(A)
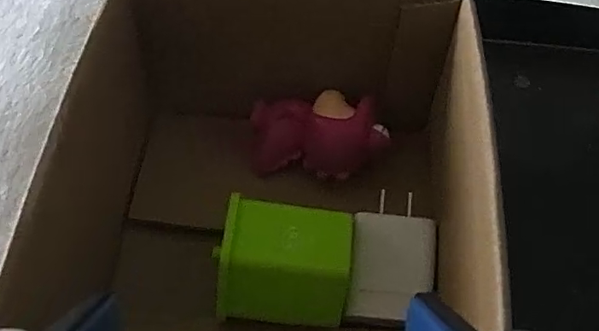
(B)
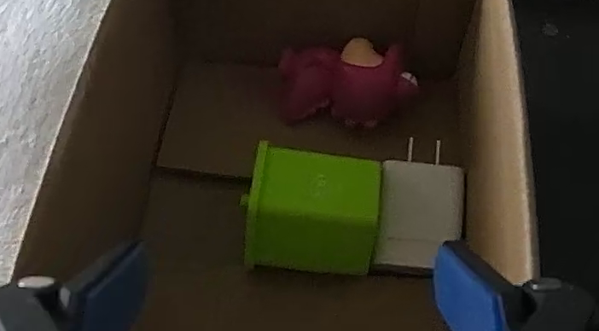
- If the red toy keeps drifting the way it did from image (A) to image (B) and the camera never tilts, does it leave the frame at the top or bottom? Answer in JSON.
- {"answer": "top"}
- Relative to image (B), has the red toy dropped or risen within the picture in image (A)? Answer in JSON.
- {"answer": "dropped"}
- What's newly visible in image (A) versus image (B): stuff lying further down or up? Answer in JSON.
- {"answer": "up"}
